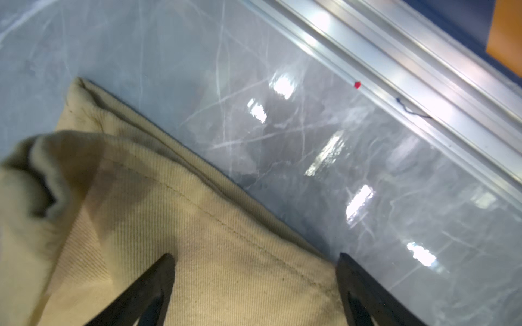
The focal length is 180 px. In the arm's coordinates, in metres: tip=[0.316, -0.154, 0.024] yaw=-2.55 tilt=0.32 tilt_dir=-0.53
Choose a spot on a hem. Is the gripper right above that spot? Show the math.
Hem: pixel (226, 203)
Where the gripper would land: (258, 258)
Offset right in the image ≈ -0.018 m
Offset up in the image ≈ 0.028 m
Image right, in the arm's axes = (cos(yaw), sin(yaw)) = (cos(-2.55), sin(-2.55)) = (-0.830, -0.558)
Image up, in the arm's axes = (-sin(yaw), cos(yaw)) = (0.558, -0.830)
Move = offset right * image right + offset up * image up = -0.018 * (-0.830, -0.558) + 0.028 * (0.558, -0.830) = (0.031, -0.013) m
Goal = tip + move = (0.316, -0.154) + (0.031, -0.013) = (0.347, -0.167) m
Length of the move = sqrt(0.031^2 + (-0.013)^2) = 0.034 m
Lined up (within 0.02 m)? 0.034 >= 0.02, so no
